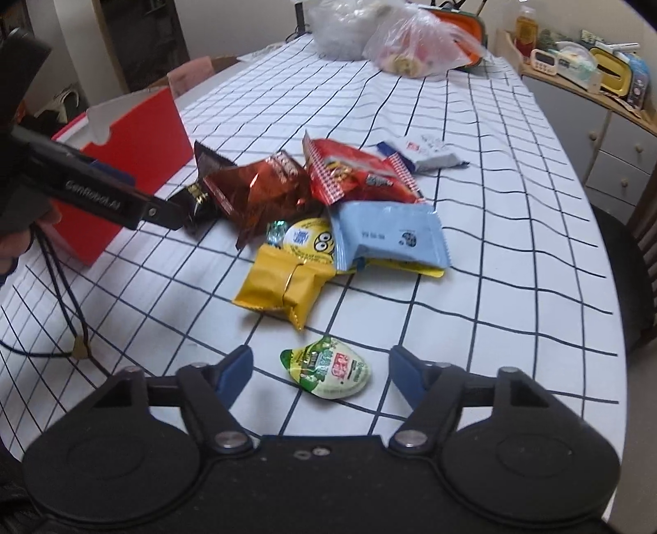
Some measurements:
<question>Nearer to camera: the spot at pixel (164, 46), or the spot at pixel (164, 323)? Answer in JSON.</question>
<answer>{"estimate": "spot at pixel (164, 323)"}</answer>
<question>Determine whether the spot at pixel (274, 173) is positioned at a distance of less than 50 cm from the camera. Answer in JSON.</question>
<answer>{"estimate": true}</answer>
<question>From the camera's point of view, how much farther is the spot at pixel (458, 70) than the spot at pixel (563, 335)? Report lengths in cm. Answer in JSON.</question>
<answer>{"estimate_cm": 34.0}</answer>
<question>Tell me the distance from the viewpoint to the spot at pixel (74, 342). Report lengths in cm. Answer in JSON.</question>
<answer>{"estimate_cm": 20.3}</answer>
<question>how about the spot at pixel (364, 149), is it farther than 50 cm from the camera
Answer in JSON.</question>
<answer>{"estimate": false}</answer>
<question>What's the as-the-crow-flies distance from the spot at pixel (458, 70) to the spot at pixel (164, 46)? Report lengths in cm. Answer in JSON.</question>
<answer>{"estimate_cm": 321.9}</answer>
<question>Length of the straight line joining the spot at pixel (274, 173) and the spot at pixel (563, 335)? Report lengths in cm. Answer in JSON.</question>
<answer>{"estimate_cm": 25.0}</answer>
